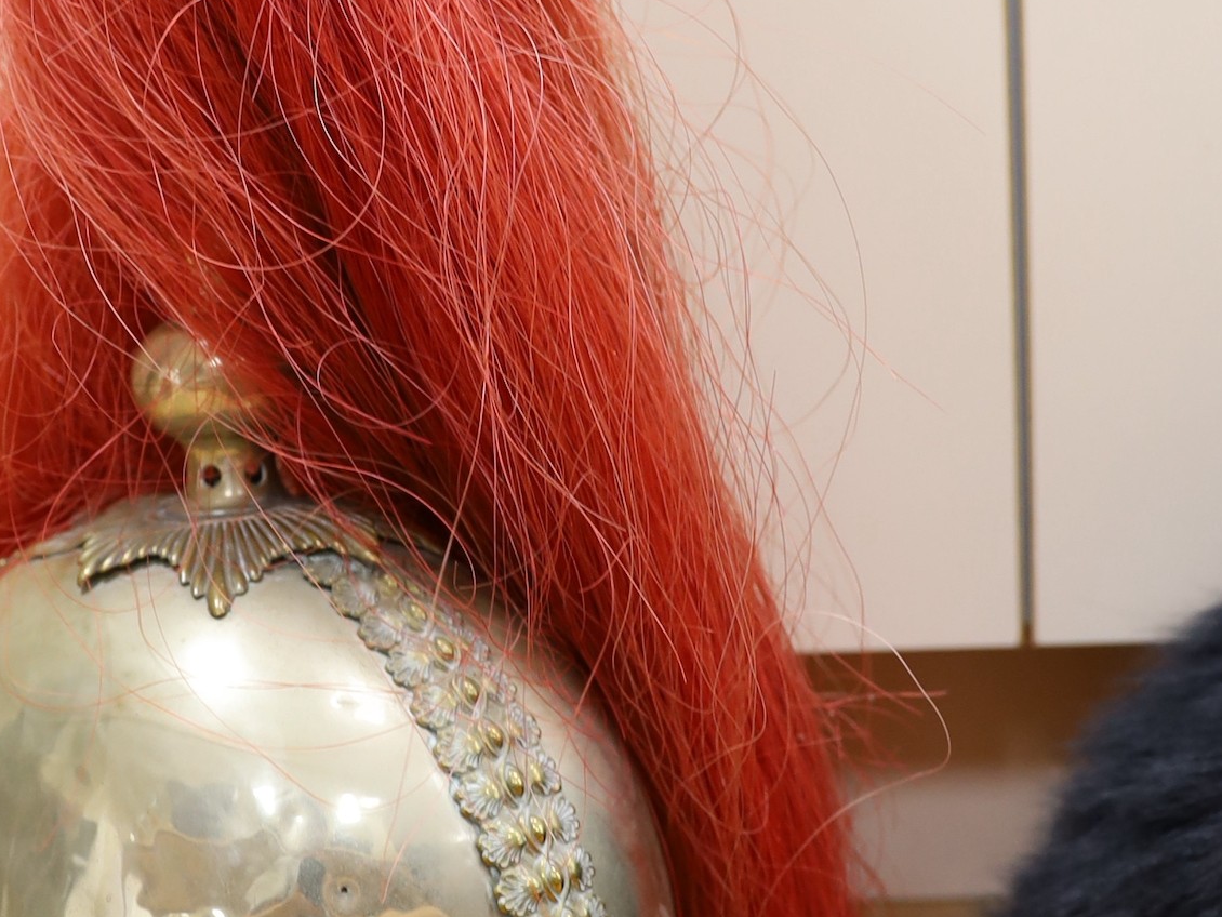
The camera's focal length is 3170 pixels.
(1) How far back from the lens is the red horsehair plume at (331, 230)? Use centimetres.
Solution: About 76.3 centimetres.
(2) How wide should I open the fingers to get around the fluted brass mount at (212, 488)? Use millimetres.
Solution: About 64 millimetres.
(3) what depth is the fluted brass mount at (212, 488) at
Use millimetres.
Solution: About 767 millimetres.
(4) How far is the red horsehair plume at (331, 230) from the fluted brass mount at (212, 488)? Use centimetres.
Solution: About 6.8 centimetres.
